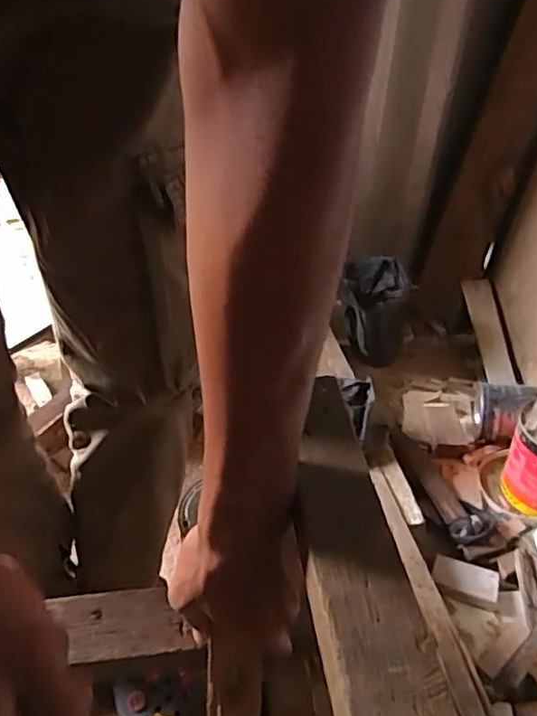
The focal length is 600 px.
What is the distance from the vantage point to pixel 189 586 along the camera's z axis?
371 millimetres

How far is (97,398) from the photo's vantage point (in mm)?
595

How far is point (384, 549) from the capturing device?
0.323 meters

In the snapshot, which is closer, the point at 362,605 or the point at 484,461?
the point at 362,605

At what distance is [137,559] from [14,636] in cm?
46.5

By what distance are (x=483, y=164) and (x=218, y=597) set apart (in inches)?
49.66

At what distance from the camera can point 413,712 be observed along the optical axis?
25.5cm

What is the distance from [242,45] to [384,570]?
0.250 meters

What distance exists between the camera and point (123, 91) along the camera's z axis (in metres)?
0.442

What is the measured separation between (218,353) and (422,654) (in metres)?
0.171

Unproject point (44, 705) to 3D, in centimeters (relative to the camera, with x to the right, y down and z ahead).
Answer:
(-9.4, 14.8, 24.9)

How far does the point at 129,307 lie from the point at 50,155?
13.6cm

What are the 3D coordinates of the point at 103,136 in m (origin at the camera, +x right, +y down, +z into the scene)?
(-0.120, -0.160, 0.456)

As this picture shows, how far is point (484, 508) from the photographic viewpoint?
100.4 centimetres

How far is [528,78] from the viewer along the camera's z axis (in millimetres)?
1267

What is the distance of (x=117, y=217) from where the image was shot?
49.8 centimetres

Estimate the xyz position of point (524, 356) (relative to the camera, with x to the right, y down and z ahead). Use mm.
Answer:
(534, 3, 1249)

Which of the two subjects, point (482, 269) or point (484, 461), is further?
point (482, 269)

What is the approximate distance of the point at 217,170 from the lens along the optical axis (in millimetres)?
240

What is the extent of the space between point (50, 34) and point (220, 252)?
0.850ft

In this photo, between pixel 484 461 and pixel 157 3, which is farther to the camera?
pixel 484 461

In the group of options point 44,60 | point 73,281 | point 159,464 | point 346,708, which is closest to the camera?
point 346,708

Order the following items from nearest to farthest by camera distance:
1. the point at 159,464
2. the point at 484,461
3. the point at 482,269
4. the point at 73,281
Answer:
1. the point at 73,281
2. the point at 159,464
3. the point at 484,461
4. the point at 482,269
